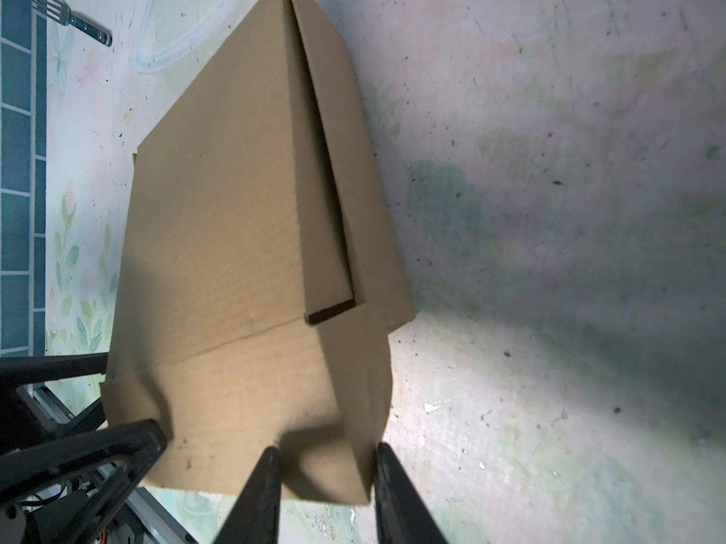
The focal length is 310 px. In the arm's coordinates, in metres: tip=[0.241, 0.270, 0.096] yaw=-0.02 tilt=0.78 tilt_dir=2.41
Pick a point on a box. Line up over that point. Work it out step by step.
Box: at (262, 303)
Spot straight below the gripper: (319, 460)
Error right in the image ≈ -0.016 m
Error up in the image ≈ 0.045 m
Image right, in the arm's axes = (cos(yaw), sin(yaw)) = (cos(-0.02), sin(-0.02)) = (1.000, -0.020)
Image up, in the arm's axes = (-sin(yaw), cos(yaw)) = (0.020, 1.000)
Move = error right × image right + error up × image up = -0.016 × (1.000, -0.020) + 0.045 × (0.020, 1.000) = (-0.015, 0.045) m
New position = tip + move = (0.241, 0.270) + (-0.015, 0.045) = (0.226, 0.315) m
Distance to move = √((-0.015)² + 0.045²) = 0.047 m
Lined up already (within 0.02 m)? 0.047 ≥ 0.02, so no
